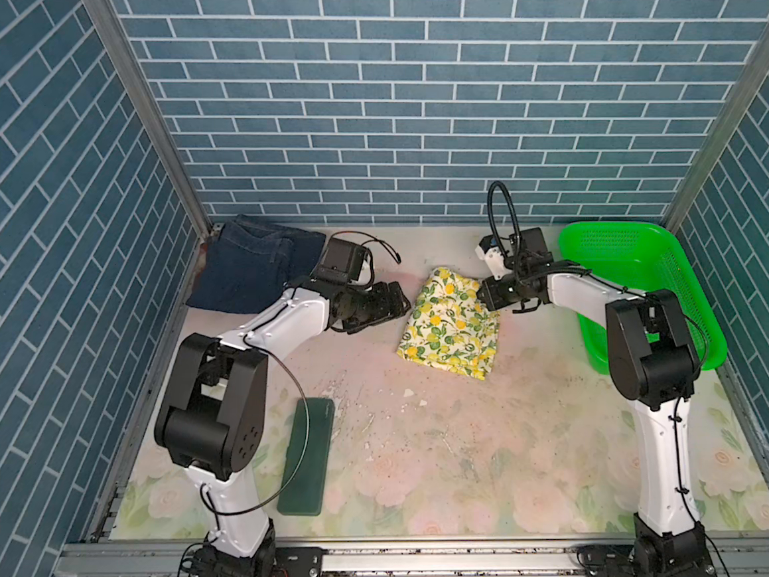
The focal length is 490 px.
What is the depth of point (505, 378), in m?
0.977
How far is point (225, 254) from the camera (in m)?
1.093
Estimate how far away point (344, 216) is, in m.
1.272
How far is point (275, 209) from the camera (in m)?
1.244
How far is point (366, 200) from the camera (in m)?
1.225
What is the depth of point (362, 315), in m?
0.831
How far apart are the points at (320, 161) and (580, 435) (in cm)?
79.9
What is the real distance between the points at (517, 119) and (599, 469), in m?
0.708
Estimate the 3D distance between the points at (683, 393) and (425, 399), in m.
0.471
